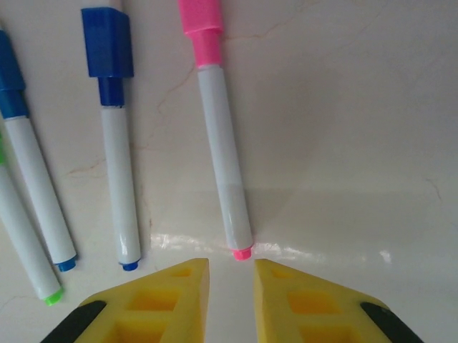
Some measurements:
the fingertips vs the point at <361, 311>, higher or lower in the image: higher
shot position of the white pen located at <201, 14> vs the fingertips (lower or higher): higher
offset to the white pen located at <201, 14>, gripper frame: left: 0.01 m, up: 0.08 m, forward: 0.04 m
